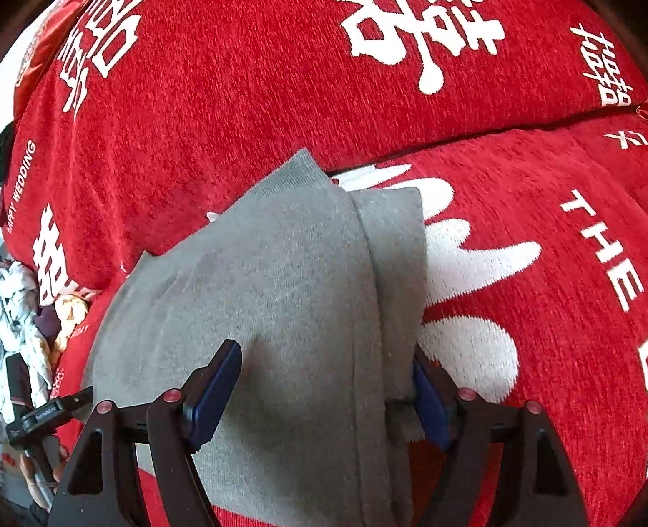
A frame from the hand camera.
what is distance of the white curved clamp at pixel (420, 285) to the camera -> no white curved clamp in this image
